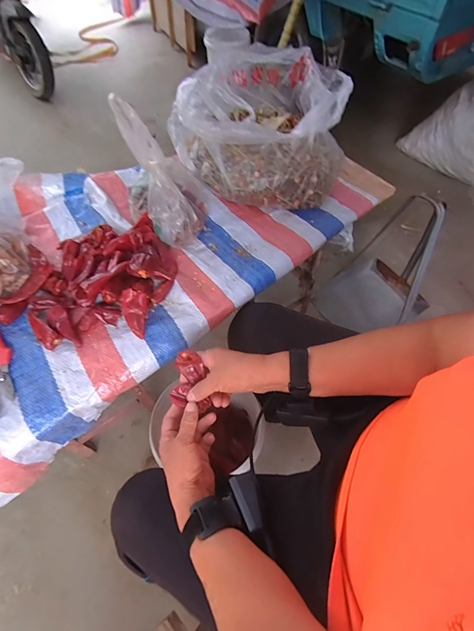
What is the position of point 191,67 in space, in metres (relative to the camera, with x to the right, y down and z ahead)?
(-0.283, -1.537, 2.029)

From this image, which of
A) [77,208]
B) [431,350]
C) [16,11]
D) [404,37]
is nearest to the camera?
[431,350]

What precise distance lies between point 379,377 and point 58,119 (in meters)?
2.14

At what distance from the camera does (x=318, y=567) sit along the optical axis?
329 mm

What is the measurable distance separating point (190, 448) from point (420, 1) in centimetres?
151.9

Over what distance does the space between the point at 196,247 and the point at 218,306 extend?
0.16 metres

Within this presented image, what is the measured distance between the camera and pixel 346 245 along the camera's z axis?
1.29 meters

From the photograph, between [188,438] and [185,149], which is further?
[185,149]

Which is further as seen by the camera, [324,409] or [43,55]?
[43,55]

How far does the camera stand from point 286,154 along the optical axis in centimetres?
65.0

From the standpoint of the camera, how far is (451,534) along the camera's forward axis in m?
0.23

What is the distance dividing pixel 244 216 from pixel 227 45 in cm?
165.2

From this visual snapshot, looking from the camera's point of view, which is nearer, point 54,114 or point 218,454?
point 218,454

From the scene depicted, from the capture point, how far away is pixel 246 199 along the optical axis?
26.89 inches

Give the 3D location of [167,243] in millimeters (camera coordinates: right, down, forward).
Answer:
(-132, -136, 625)

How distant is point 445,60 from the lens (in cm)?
127.3

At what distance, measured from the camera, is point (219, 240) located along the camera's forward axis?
0.66 metres

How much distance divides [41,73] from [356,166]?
1.90 m

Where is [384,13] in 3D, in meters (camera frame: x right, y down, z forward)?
(0.525, -1.075, 1.167)

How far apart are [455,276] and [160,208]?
1102mm

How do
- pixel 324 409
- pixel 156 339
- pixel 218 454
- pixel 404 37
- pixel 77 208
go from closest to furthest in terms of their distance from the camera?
pixel 324 409 < pixel 156 339 < pixel 77 208 < pixel 218 454 < pixel 404 37

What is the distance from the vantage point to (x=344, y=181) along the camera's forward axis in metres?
0.78

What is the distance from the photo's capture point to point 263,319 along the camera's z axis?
588 millimetres
